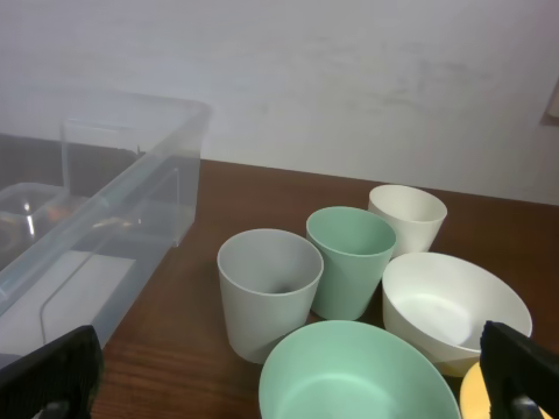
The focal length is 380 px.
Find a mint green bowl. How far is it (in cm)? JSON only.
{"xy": [344, 371], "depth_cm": 27.8}
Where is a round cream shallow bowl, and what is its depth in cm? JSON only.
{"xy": [444, 296], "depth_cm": 36.7}
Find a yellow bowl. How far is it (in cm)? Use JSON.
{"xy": [475, 400], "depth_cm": 23.3}
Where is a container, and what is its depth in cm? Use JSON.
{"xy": [56, 169], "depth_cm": 47.6}
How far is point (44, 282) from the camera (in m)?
0.199
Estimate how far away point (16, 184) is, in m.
0.483
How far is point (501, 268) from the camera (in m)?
0.442
